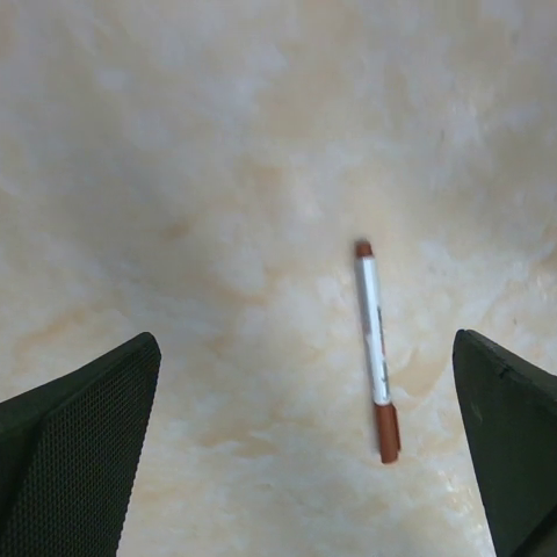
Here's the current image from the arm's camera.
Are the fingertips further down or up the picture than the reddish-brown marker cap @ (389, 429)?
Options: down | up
up
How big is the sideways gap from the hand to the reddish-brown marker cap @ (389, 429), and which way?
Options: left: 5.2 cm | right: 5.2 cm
right: 5.2 cm
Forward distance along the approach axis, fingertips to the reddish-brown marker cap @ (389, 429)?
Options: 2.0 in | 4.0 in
2.0 in
